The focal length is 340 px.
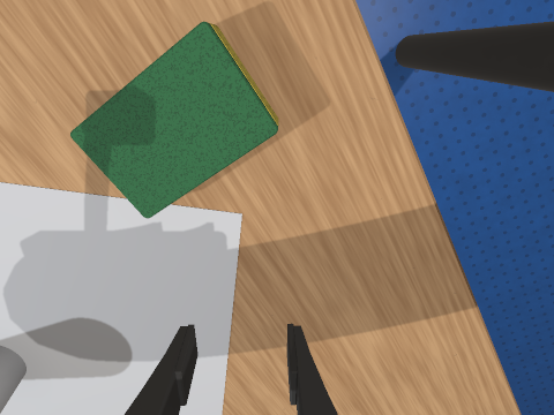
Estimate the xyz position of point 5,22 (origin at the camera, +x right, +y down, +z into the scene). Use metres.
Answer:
(-0.169, -0.115, 0.207)

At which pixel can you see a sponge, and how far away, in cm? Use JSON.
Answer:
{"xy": [178, 121], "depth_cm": 20.1}

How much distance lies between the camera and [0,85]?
0.731ft

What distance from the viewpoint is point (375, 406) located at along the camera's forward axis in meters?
0.350

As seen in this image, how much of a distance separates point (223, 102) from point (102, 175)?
0.388 feet

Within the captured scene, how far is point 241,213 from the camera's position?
0.851ft

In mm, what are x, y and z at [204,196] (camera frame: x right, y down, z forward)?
(-54, -8, 254)

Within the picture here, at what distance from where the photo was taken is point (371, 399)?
13.60 inches

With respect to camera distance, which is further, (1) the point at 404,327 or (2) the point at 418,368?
(2) the point at 418,368

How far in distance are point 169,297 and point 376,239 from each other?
7.20 inches

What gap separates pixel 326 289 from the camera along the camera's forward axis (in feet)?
0.947

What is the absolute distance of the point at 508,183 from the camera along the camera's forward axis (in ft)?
3.988

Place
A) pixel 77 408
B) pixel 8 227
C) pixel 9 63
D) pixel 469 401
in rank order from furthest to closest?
pixel 77 408
pixel 469 401
pixel 8 227
pixel 9 63

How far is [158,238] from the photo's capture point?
270 millimetres

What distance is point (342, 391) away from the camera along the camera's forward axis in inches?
13.45

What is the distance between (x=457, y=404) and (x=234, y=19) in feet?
1.301

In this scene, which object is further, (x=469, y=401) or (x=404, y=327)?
(x=469, y=401)

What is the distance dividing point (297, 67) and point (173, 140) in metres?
0.090
